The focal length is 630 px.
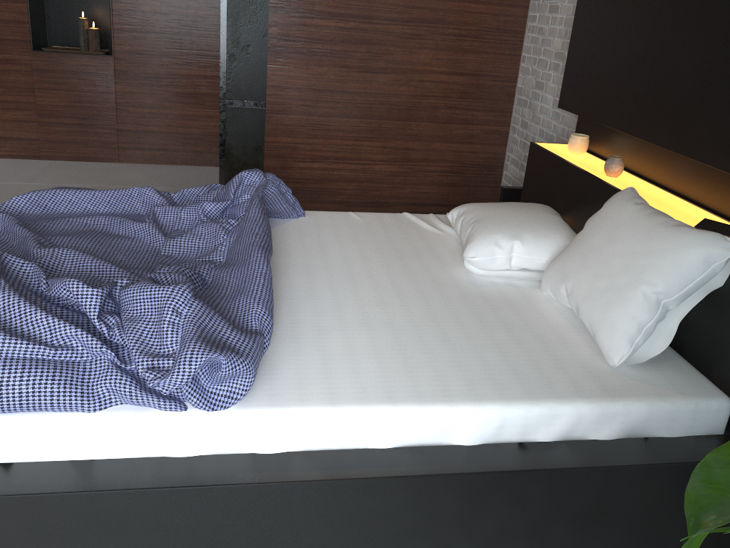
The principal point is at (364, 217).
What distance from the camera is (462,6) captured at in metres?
3.65

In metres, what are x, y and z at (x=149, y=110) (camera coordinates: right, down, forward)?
(-1.62, -0.81, 4.74)

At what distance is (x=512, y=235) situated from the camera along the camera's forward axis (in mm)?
2226

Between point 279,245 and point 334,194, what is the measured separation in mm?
1556

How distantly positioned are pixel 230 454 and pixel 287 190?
1.35 metres

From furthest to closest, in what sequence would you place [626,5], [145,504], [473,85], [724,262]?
[473,85] > [626,5] > [724,262] > [145,504]

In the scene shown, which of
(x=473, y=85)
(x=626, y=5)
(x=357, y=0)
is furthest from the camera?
(x=473, y=85)

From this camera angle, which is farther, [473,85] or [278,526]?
[473,85]

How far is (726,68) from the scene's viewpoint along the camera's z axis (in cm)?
190

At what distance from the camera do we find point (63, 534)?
4.32ft

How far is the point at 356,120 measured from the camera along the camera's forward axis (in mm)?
3771

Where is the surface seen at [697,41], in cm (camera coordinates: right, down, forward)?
(107, -57, 203)

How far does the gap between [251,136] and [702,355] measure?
108 inches

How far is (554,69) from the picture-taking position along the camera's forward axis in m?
3.38

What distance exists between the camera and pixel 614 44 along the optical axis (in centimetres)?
250

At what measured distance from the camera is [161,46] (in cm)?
461

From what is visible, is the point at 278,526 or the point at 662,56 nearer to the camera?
the point at 278,526

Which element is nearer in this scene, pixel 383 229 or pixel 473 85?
pixel 383 229

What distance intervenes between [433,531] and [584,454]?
412 mm

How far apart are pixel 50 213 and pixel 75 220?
0.14m

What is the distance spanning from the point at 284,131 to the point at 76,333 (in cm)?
244

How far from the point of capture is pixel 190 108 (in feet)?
15.7

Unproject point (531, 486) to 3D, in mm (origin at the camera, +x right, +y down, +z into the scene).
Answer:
(391, 631, 1480)
